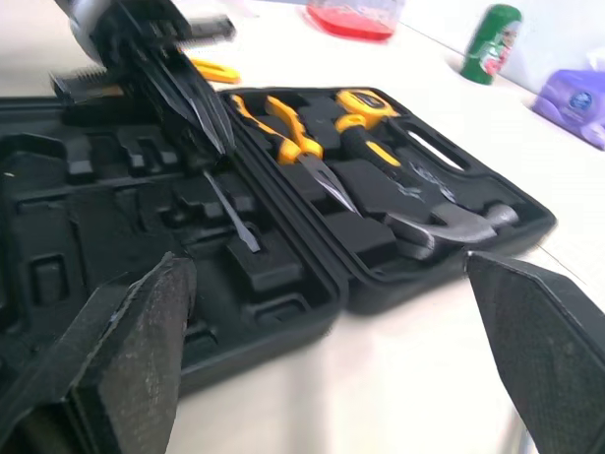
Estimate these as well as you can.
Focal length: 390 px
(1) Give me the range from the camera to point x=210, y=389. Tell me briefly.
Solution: It's 16.2 centimeters away.
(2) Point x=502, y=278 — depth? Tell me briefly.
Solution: Approximately 8.4 centimeters.
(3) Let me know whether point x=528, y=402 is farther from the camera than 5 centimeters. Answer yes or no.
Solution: yes
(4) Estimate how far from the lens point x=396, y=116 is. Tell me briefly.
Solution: The camera is 36.3 centimeters from point x=396, y=116.
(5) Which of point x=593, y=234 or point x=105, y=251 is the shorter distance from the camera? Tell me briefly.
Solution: Point x=105, y=251 sits closer.
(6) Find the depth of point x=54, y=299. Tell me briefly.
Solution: Point x=54, y=299 sits about 17.6 centimeters away.
